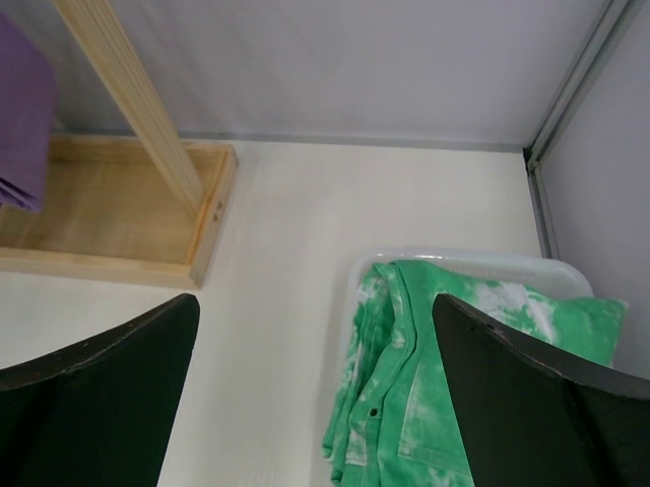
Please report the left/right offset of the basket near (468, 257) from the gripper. 6.7 inches right.
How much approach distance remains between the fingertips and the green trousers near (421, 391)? 2.1 inches.
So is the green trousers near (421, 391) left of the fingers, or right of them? Right.
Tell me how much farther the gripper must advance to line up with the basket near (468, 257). 8.1 inches.
